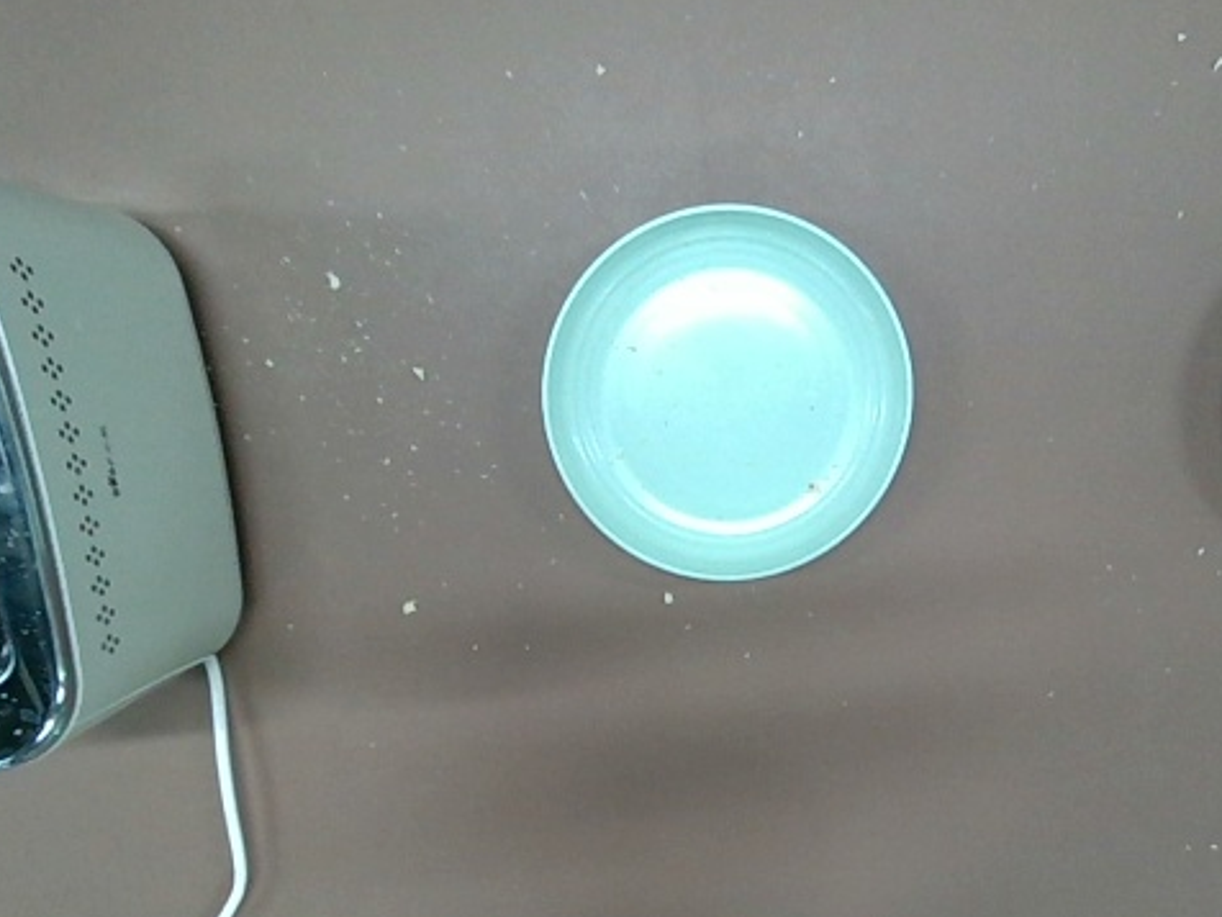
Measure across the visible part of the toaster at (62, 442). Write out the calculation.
Physical size ≈ 24.2 cm
Edge pixels: (62, 201), (62, 738)
Apparent size = 738 - 201 = 537 px
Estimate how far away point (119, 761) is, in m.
0.600
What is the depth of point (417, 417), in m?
0.555
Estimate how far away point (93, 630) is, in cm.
42.2
